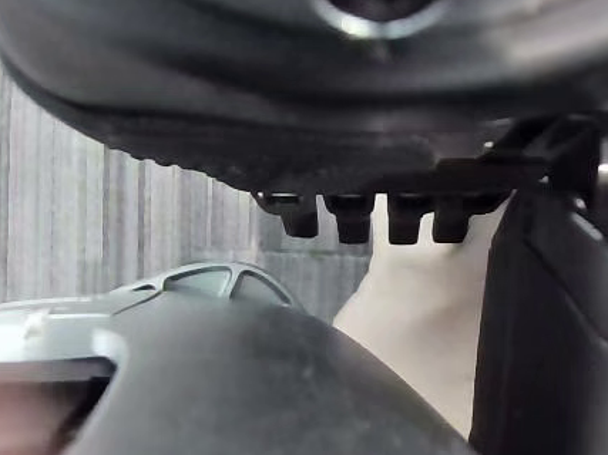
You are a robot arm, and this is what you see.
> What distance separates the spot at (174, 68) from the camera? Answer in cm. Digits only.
5.3
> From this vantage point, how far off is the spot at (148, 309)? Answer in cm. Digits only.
10.3
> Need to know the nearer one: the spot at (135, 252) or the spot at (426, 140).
spot at (426, 140)
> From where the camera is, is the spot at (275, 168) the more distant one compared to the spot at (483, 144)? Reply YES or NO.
YES.
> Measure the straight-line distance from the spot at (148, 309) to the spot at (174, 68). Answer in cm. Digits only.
6.6
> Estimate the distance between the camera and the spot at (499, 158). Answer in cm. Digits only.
5.9
